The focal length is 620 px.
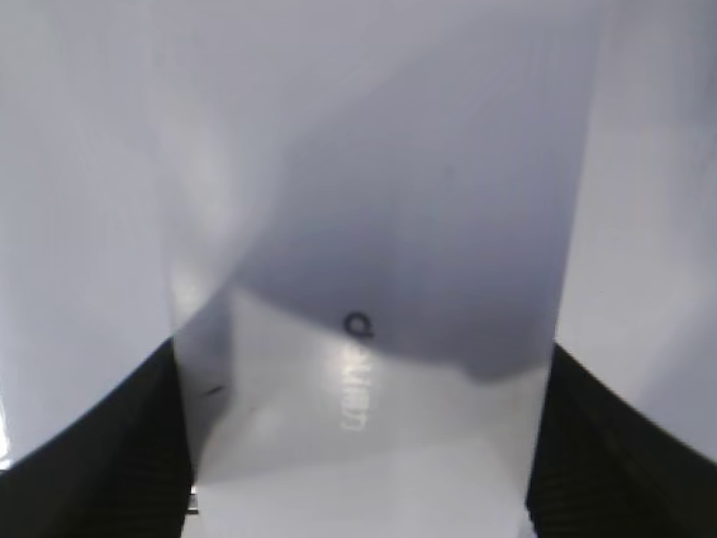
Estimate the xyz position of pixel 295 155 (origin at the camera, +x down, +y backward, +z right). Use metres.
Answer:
(-0.016, -0.085, -0.009)

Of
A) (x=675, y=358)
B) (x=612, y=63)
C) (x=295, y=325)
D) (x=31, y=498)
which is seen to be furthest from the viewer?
(x=675, y=358)

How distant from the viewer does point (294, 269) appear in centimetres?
9.3

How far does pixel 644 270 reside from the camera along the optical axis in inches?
9.80

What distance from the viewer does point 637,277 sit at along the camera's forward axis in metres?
0.25

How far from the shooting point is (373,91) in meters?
0.08

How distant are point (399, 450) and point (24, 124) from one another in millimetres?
193

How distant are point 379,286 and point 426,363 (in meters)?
0.02

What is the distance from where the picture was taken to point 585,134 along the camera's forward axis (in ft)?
0.74

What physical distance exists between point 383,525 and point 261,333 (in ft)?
0.15

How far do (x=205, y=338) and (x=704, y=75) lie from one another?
0.21m

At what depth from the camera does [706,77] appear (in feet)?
0.72

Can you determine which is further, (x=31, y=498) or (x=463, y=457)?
(x=463, y=457)

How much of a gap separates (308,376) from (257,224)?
2.7 centimetres

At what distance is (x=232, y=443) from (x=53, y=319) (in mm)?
176

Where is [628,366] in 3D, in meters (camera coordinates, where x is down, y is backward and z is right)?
(0.041, -0.267, 0.115)

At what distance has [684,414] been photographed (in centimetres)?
27.8

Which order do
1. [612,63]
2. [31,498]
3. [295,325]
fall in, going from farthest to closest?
[612,63] > [295,325] > [31,498]

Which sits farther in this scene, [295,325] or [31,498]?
[295,325]

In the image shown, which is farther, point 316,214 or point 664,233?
point 664,233

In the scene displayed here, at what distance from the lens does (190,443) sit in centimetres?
10.8

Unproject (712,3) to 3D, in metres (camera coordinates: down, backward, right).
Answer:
(-0.092, -0.212, 0.122)

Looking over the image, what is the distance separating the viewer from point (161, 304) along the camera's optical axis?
0.818ft
